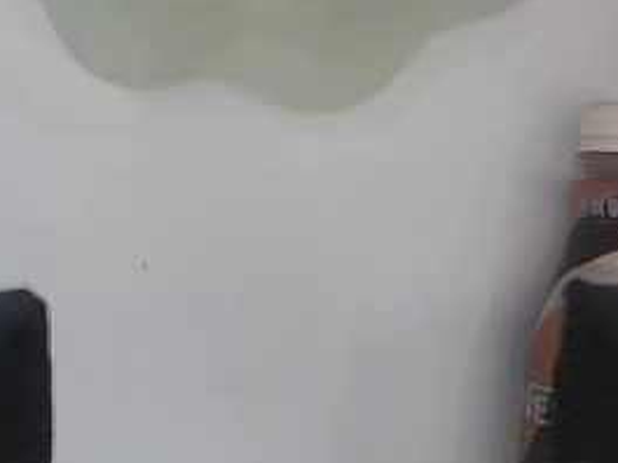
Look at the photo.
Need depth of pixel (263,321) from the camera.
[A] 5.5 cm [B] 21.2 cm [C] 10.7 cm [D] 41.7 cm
D
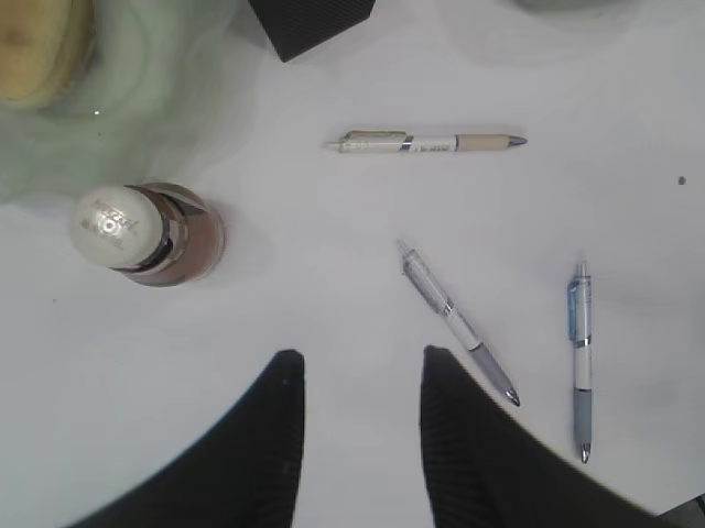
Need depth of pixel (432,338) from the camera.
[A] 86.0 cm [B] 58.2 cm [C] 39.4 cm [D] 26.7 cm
C
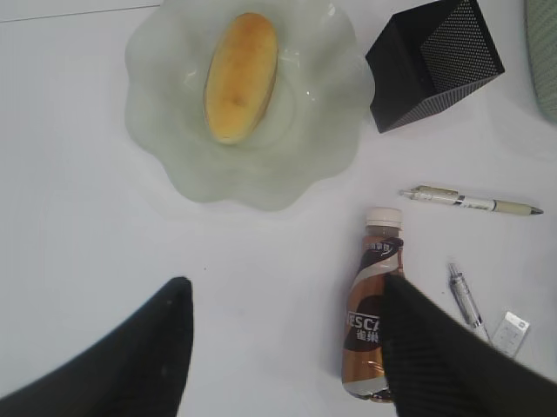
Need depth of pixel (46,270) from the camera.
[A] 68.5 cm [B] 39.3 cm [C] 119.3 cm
B
